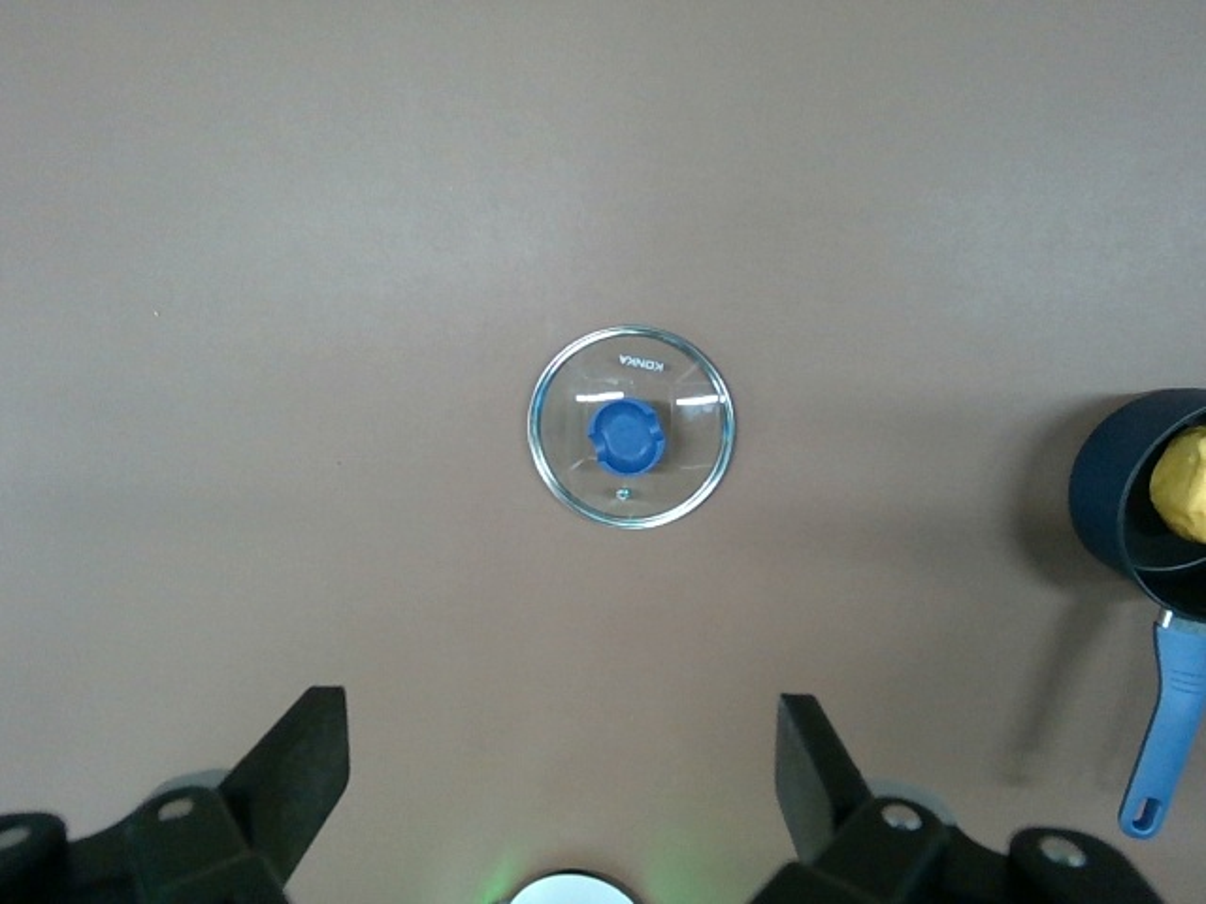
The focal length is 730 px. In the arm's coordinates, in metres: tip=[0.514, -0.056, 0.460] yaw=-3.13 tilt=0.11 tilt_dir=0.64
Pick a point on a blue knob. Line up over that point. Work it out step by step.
Blue knob: at (626, 434)
Where the gripper would land: (643, 458)
Offset right in the image ≈ -0.013 m
Offset up in the image ≈ 0.019 m
Image right, in the arm's axes = (cos(yaw), sin(yaw)) = (cos(-3.13), sin(-3.13)) = (-1.000, -0.012)
Image up, in the arm's axes = (-sin(yaw), cos(yaw)) = (0.012, -1.000)
Move = offset right × image right + offset up × image up = -0.013 × (-1.000, -0.012) + 0.019 × (0.012, -1.000) = (0.013, -0.019) m
New position = tip + move = (0.514, -0.056) + (0.013, -0.019) = (0.527, -0.075) m
Distance to move = √(0.013² + (-0.019)²) = 0.023 m
Lined up before the move (within 0.02 m)? 0.023 ≥ 0.02, so no
